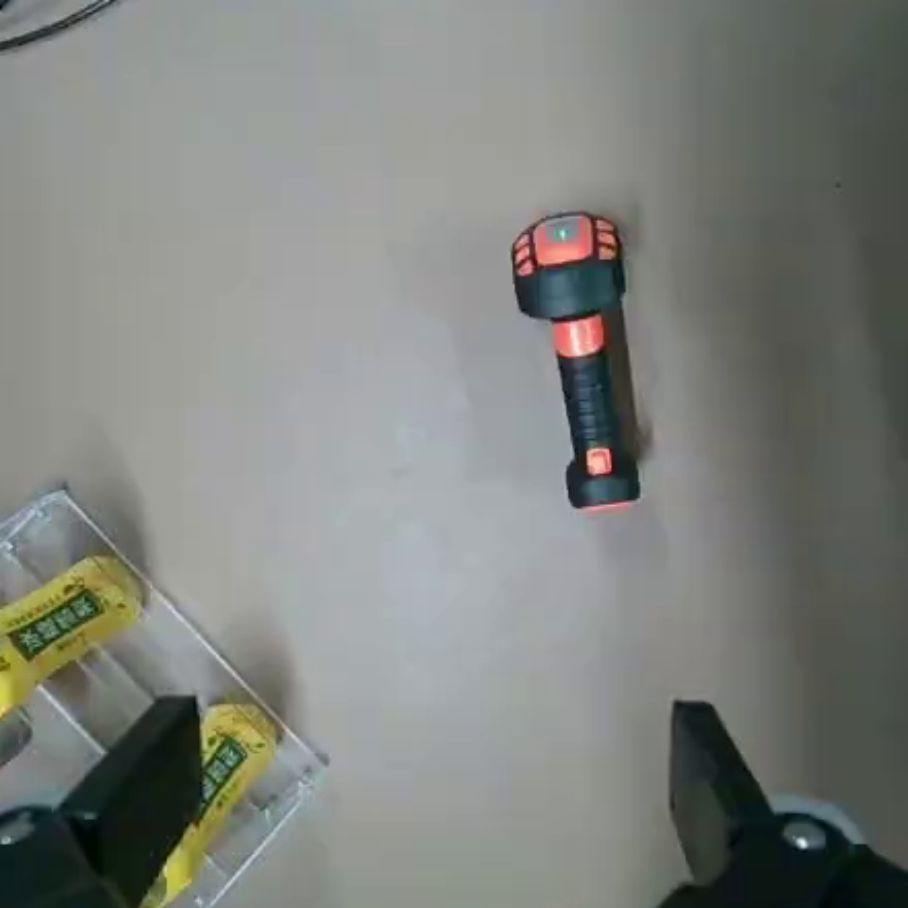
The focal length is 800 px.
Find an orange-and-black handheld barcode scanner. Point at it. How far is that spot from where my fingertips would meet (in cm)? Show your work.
Where the fingertips would meet: at (441, 711), depth ≈ 15.6 cm
Orange-and-black handheld barcode scanner: at (569, 274), depth ≈ 49.9 cm
Forward = object depth - fingertip depth = 49.9 - 15.6 = 34.3 cm
Right of the fingertips ≈ 6.2 cm
Down from the fingertips ≈ -16.1 cm
Straight-line distance = sqrt(forward^2 + right^2 + down^2) = sqrt(34.3^2 + 6.2^2 + (-16.1)^2) = 38.4 cm
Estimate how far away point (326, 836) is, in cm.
66.6
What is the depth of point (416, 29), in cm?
54.9
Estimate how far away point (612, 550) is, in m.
0.60
